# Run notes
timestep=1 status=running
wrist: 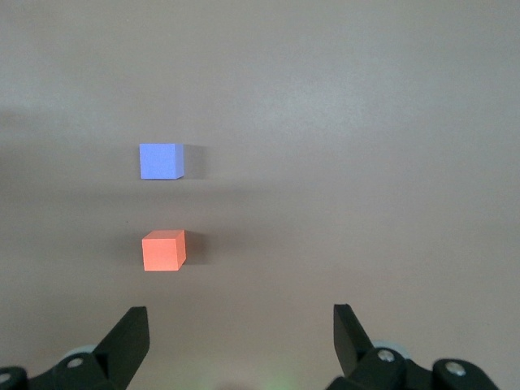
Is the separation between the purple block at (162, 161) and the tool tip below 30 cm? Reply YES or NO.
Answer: NO.
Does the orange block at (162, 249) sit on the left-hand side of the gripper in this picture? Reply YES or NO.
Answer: YES.
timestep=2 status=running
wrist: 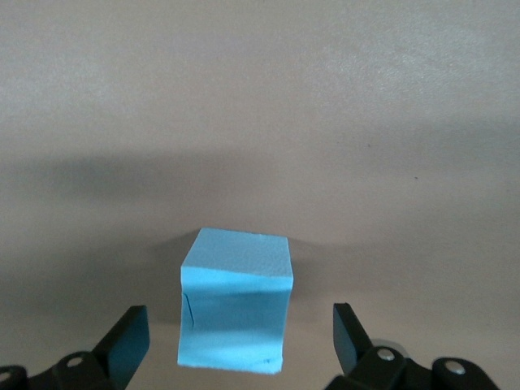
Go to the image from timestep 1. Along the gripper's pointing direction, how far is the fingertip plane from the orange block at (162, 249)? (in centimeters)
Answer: 39.1 cm.
